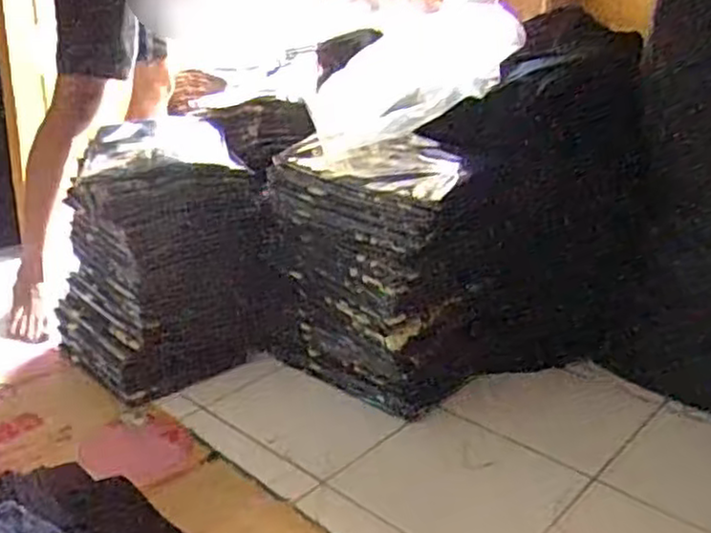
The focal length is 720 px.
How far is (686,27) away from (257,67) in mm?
1845

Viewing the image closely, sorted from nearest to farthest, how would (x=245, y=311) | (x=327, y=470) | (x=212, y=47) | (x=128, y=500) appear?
(x=128, y=500)
(x=327, y=470)
(x=245, y=311)
(x=212, y=47)

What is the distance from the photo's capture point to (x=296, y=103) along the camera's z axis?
52.57 inches

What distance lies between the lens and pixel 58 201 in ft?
5.05

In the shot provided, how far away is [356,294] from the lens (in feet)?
4.00

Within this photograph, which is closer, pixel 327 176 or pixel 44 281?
pixel 327 176

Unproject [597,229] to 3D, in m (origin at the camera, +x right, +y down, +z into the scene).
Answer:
(0.425, -0.066, 1.292)

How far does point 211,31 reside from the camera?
8.880ft

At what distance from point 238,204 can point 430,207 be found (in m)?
0.37

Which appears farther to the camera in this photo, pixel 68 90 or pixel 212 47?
pixel 212 47

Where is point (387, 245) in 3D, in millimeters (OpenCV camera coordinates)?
(51, -35, 1174)

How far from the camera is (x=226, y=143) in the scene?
136.8 centimetres

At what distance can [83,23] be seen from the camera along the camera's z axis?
147.2 cm

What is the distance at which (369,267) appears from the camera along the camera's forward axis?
117.5cm

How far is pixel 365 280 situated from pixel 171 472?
435 millimetres

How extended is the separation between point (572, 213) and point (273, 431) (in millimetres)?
642

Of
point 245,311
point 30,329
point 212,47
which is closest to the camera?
point 245,311

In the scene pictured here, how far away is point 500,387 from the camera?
1.30 m

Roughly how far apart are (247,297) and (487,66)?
0.63m

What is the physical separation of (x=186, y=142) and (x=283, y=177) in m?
0.23

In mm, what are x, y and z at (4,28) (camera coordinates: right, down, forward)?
(-865, -587, 1711)

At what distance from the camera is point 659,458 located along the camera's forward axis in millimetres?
1185

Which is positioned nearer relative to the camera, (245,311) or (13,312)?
(245,311)
